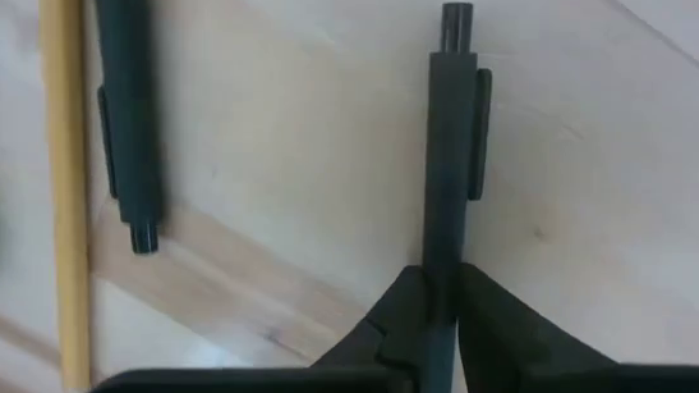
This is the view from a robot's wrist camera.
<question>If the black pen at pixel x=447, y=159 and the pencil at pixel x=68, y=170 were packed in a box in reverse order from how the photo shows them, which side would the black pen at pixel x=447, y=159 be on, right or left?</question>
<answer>left</answer>
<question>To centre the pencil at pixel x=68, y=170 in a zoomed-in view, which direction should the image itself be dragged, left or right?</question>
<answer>right</answer>
